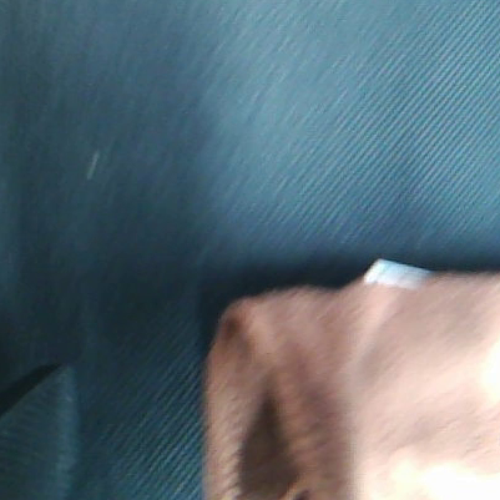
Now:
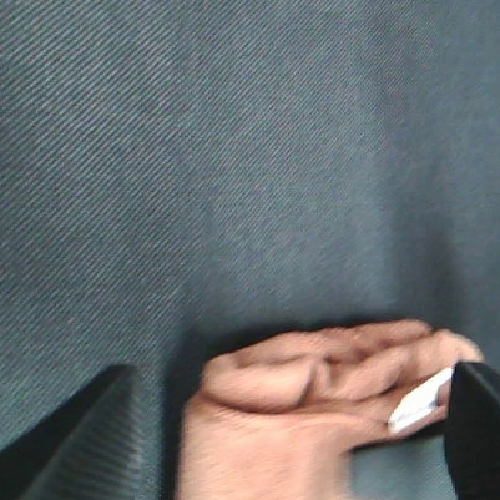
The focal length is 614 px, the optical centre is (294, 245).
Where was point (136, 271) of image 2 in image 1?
out of view
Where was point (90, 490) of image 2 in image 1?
on the gripper
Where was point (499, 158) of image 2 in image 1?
out of view
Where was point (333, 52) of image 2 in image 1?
out of view
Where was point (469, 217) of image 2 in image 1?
out of view
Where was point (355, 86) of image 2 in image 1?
out of view
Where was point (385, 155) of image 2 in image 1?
out of view
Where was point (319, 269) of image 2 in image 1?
out of view
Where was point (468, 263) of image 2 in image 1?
out of view
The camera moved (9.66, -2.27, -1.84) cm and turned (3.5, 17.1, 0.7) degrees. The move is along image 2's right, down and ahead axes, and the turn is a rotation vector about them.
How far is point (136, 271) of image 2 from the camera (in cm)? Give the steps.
Match in image 1: out of view, so can't triangulate
Estimated depth ≈ 23.5 cm
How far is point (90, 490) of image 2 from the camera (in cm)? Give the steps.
Match in image 1: it moves with the camera, so can't triangulate
Estimated depth ≈ 9.2 cm
